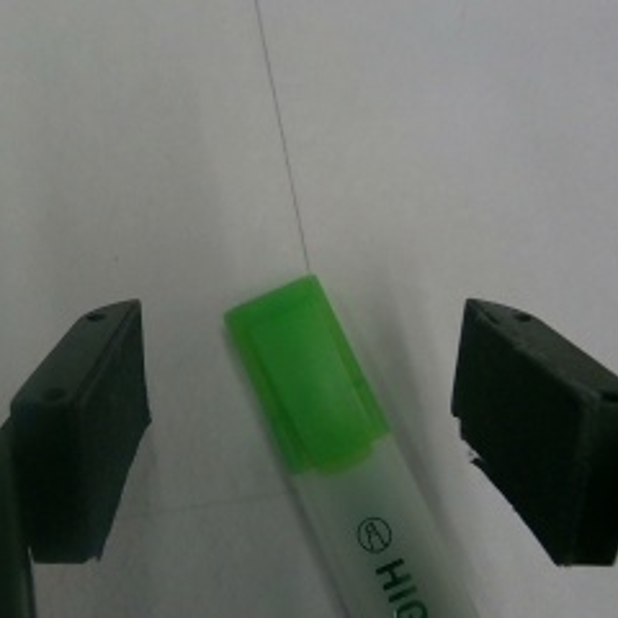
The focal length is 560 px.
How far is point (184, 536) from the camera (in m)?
0.13
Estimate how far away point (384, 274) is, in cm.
14.0
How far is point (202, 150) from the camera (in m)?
0.15
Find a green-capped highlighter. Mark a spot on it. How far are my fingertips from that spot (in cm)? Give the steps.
Where the fingertips would meet: pixel (295, 341), depth ≈ 11.2 cm
Green-capped highlighter: pixel (395, 572), depth ≈ 11.6 cm
Ahead = object depth - fingertip depth = 11.6 - 11.2 = 0.4 cm
Right of the fingertips ≈ 2.1 cm
Down from the fingertips ≈ 4.8 cm
Total distance = sqrt(ahead^2 + right^2 + down^2) = sqrt(0.4^2 + 2.1^2 + 4.8^2) = 5.3 cm
